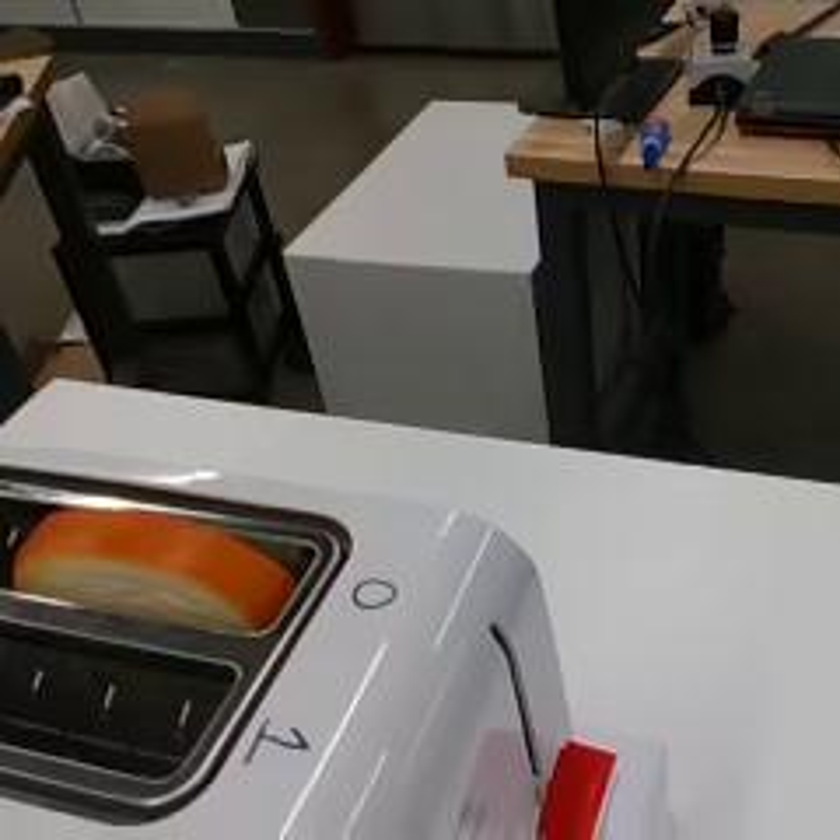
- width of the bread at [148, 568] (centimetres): 3.4
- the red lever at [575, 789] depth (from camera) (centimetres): 37.6
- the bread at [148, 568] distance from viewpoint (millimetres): 329
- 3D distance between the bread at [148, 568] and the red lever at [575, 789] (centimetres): 16.4
